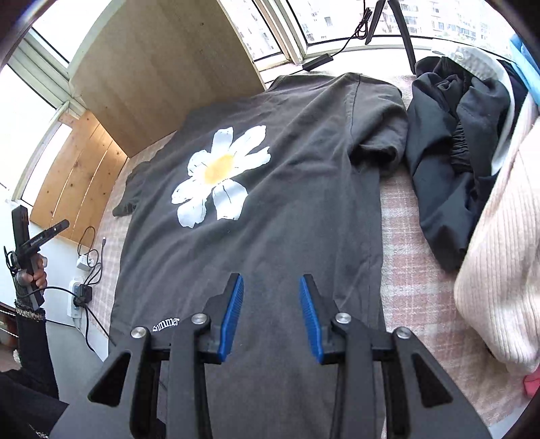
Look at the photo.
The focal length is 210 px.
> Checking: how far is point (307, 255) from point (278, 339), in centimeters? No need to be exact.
9 cm.
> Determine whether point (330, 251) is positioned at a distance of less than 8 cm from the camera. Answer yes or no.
No.
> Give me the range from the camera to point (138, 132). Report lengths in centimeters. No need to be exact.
49 cm.
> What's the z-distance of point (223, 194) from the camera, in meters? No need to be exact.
0.29 m.
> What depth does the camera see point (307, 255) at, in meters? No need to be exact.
0.21 m.
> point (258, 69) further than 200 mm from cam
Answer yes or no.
Yes.
